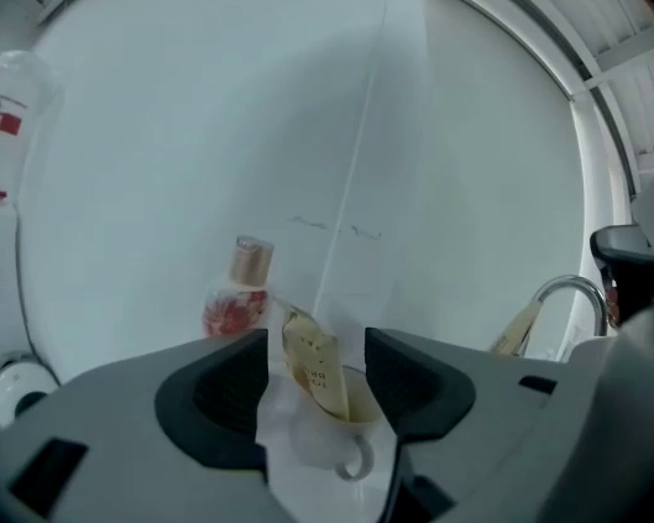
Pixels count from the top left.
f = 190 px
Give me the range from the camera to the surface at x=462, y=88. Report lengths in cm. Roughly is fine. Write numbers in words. thirty-nine centimetres
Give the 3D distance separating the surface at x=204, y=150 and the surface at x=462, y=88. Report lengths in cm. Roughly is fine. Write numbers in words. seventy-nine centimetres
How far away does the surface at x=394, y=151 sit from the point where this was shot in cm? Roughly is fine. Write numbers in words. twenty-seven centimetres
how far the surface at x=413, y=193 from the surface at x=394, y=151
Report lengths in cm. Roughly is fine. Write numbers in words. nine centimetres
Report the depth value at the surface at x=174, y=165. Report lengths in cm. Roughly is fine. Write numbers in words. twenty-one centimetres
